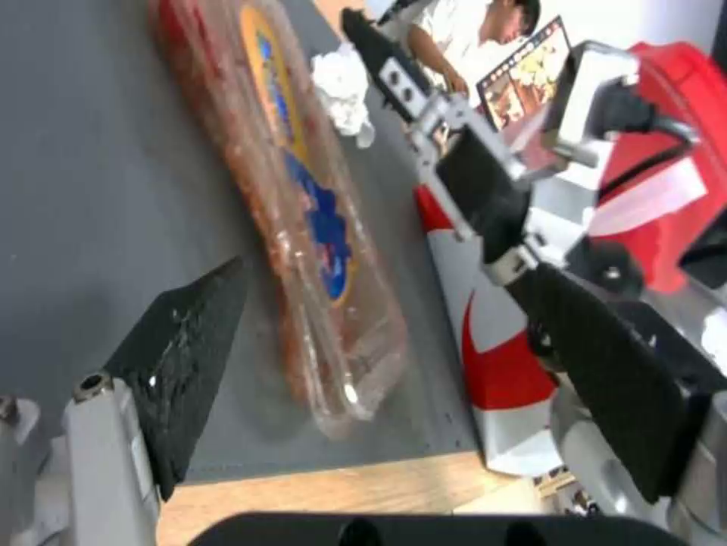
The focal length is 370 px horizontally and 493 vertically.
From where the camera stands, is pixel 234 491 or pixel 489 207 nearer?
pixel 234 491

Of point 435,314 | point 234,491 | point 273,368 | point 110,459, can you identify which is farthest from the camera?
point 435,314

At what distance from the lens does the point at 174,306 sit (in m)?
0.09

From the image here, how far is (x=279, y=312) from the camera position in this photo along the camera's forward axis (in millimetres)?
196

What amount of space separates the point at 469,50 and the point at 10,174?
7.528ft

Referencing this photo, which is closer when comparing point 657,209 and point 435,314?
point 657,209

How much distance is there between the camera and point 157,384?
7.6 centimetres

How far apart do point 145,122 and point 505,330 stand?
0.33 m

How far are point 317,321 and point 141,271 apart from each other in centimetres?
7.3

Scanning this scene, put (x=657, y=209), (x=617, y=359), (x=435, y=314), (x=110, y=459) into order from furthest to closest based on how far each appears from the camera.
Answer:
1. (x=435, y=314)
2. (x=657, y=209)
3. (x=617, y=359)
4. (x=110, y=459)

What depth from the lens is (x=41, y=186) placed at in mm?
122

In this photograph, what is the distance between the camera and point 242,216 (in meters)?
0.20

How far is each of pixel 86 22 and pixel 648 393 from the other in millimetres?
223

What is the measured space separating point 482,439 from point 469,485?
0.203ft

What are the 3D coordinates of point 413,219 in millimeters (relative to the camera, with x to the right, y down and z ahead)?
(62, -52, 464)

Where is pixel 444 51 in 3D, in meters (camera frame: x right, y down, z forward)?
(0.436, -0.909, 1.991)

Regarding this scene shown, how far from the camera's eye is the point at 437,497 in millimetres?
266

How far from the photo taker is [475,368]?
0.39 metres

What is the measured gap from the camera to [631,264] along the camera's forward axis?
0.19m

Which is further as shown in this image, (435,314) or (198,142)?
(435,314)

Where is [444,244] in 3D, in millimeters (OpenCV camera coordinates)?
(101, -28, 457)

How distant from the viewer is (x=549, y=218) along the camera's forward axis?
182 mm

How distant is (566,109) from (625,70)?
0.03 metres
